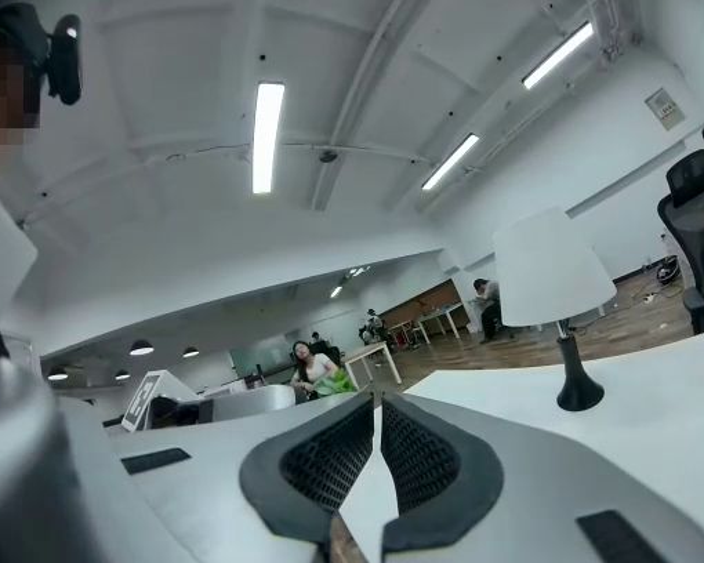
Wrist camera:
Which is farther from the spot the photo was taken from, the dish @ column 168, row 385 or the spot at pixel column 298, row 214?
not in frame
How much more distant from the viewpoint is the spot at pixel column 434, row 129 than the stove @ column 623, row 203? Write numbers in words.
not in this picture
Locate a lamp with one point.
column 556, row 284
